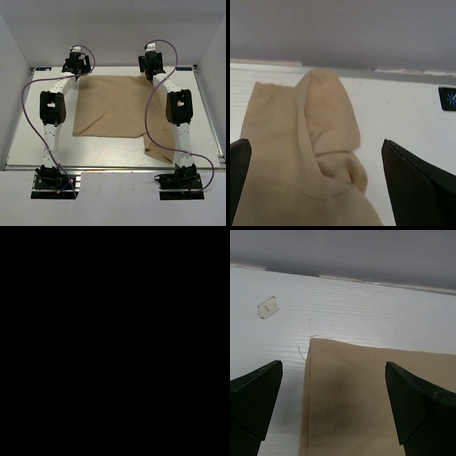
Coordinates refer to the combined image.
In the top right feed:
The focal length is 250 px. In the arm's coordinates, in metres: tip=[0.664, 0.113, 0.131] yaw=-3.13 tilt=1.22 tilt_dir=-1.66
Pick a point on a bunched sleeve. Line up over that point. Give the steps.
Bunched sleeve: at (313, 152)
Going straight down, the gripper lands at: (293, 166)
Gap right in the image: about 0.020 m
Gap up in the image: about 0.015 m
Image right, in the arm's axes = (cos(yaw), sin(yaw)) = (cos(-3.13), sin(-3.13)) = (-1.000, -0.012)
Image up, in the arm's axes = (-sin(yaw), cos(yaw)) = (0.012, -1.000)
Move = gap right * image right + gap up * image up = 0.020 * (-1.000, -0.012) + 0.015 * (0.012, -1.000) = (-0.020, -0.015) m
New position = tip + move = (0.664, 0.113) + (-0.020, -0.015) = (0.644, 0.098) m
Distance to move = sqrt((-0.020)^2 + (-0.015)^2) = 0.025 m
Lined up already (within 0.02 m)? 0.025 >= 0.02, so no
